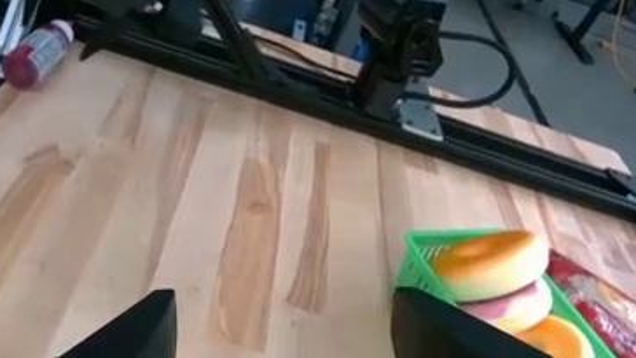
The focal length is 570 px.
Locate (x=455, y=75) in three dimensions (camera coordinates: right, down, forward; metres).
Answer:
(0.690, -0.524, 3.088)

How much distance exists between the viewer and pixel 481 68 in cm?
329.7

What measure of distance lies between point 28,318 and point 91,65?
0.32 meters

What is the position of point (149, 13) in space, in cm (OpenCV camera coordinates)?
(-13.8, -13.5, 45.8)

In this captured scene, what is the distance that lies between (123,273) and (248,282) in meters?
0.09

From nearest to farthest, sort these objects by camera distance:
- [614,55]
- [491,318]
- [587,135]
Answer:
[491,318]
[587,135]
[614,55]

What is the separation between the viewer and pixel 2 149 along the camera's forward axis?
0.43 m

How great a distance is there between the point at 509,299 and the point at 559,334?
0.156 feet

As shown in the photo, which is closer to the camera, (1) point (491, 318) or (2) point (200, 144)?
(1) point (491, 318)

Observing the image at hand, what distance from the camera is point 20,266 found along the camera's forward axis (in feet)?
1.16

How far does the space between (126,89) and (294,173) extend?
188 mm

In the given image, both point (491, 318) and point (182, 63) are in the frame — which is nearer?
point (491, 318)

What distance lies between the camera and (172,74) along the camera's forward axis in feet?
2.01

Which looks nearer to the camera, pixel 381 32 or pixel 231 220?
pixel 231 220

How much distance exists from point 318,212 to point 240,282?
0.12 meters

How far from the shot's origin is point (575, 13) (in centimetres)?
466.2

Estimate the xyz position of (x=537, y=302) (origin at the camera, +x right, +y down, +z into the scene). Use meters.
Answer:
(0.153, 0.088, 0.417)

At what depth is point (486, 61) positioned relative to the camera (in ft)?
11.23

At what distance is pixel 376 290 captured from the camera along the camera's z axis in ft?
1.54

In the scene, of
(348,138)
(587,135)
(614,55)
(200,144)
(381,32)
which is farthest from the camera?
(614,55)

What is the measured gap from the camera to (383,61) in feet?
2.05

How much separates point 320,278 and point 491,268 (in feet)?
0.42

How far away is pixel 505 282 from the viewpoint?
41.0 cm
